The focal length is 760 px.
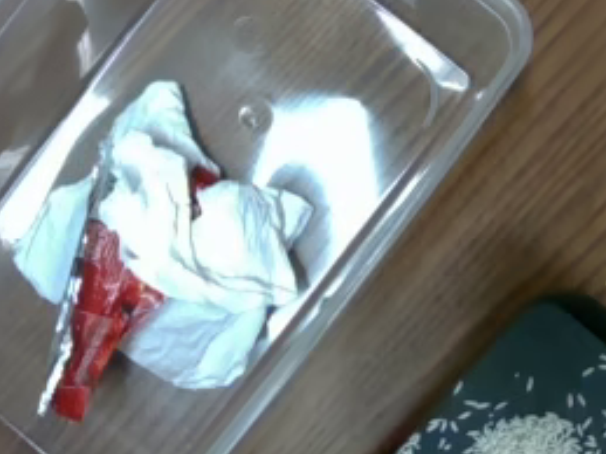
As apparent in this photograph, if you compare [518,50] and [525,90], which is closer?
[518,50]

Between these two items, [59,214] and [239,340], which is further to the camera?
[59,214]

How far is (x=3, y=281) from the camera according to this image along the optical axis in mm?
407

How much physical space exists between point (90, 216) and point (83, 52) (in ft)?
0.29

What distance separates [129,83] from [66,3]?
6.2cm

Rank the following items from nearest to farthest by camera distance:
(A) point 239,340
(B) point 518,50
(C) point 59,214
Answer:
(B) point 518,50 < (A) point 239,340 < (C) point 59,214

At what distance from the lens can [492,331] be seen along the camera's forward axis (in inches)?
14.85

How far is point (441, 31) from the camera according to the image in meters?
0.36

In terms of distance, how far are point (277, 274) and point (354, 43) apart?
0.12 m

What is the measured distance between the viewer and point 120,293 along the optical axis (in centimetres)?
36.8

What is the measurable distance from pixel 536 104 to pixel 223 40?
16.3 cm

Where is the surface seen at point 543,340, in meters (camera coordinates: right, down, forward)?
(0.118, 0.056, 0.368)

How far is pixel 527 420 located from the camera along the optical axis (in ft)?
1.21

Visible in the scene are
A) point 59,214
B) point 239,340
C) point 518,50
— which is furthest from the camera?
point 59,214

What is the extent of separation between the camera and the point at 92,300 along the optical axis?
36.4cm

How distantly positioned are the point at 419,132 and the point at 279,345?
12.7 centimetres

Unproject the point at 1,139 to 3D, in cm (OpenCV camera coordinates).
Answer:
(-15.3, -4.5, 39.3)

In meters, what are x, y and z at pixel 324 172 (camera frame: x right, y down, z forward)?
(0.011, -0.028, 0.386)

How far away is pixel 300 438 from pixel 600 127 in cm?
21.7

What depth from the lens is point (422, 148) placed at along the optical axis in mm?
380

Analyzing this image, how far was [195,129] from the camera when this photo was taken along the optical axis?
1.292 ft

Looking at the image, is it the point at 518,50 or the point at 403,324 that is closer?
the point at 518,50

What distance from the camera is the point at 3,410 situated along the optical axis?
40.8 cm
